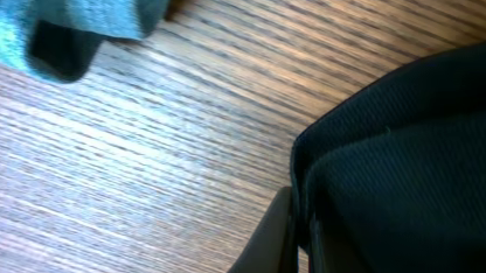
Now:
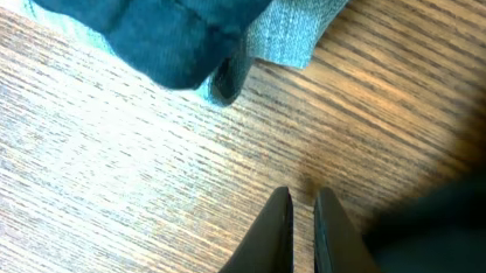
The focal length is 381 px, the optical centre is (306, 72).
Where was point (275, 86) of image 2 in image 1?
[135, 64]
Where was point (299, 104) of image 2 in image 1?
[161, 79]
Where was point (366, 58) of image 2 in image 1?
[215, 27]
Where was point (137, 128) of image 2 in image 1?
[11, 120]
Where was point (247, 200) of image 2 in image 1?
[127, 181]
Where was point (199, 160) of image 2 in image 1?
[76, 146]
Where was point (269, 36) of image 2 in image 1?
[88, 7]
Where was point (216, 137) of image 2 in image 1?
[89, 120]
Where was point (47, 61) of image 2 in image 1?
out of view
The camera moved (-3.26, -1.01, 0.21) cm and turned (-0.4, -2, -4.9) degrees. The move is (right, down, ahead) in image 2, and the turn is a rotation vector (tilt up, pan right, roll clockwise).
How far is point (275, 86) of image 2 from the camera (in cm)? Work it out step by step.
Match in image 1: (135, 64)
Lens distortion: small
Without the rotation = (135, 64) rotated by (0.4, 2, 4.9) degrees = (152, 48)
Disparity in x = 152 - 275 = -123 px
Pixels from centre = 152 - 306 = -154 px
Depth = (focal length · move right - pixels from centre · move ahead) / disparity = (381 · (-3.26) - (-154) · 0.21) / (-123) = (-1242.06 - (-32.34)) / (-123) = -1209.72 / (-123) = 9.8 cm
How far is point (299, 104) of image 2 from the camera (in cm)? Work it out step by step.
Match in image 1: (161, 79)
Lens distortion: small
Without the rotation = (161, 79) rotated by (0.4, 2, 4.9) degrees = (176, 65)
Disparity in x = 176 - 299 = -123 px
Pixels from centre = 176 - 306 = -130 px
Depth = (focal length · move right - pixels from centre · move ahead) / disparity = (381 · (-3.26) - (-130) · 0.21) / (-123) = (-1242.06 - (-27.3)) / (-123) = -1214.76 / (-123) = 9.9 cm
